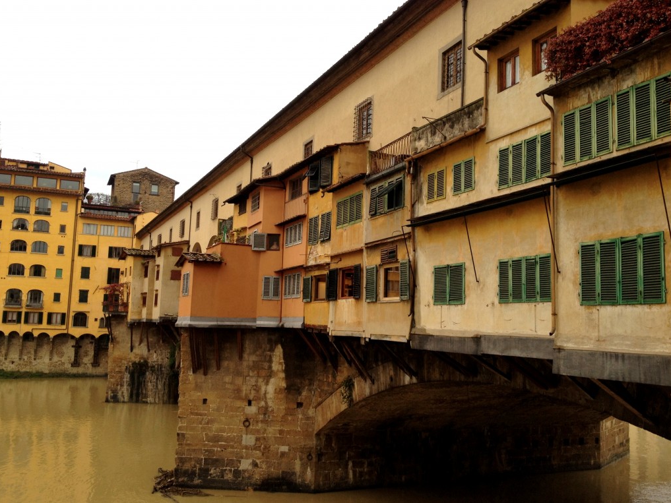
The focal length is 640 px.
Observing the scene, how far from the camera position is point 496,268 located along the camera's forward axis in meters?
11.3

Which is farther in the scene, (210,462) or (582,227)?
(210,462)

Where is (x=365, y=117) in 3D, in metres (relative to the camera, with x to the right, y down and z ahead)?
(0.90, -4.10, 19.60)

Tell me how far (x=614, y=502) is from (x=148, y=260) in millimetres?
28272

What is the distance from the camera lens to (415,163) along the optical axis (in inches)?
549

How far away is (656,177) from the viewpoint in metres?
8.29

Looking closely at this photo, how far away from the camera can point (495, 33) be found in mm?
11270

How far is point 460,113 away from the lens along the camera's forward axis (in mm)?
13074

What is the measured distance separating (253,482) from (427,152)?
1256 centimetres

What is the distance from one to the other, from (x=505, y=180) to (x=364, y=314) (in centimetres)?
586

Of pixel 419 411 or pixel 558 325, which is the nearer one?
pixel 558 325

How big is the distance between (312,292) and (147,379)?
2683 cm

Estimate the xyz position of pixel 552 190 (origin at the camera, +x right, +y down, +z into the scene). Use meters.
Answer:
(3.30, -0.93, 9.79)

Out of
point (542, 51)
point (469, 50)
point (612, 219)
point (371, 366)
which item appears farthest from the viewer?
point (371, 366)

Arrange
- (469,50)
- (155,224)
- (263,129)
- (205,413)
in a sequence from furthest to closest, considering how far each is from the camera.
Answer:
1. (155,224)
2. (263,129)
3. (205,413)
4. (469,50)

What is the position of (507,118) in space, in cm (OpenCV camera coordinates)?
(301, -232, 1125)

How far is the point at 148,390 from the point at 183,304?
2230cm

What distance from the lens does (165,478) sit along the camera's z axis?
71.1 feet

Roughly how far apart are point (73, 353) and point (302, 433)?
4361cm

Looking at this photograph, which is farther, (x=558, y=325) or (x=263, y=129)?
(x=263, y=129)

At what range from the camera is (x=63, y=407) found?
1593 inches

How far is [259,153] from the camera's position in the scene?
94.6 ft

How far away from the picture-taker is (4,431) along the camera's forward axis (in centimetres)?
3232
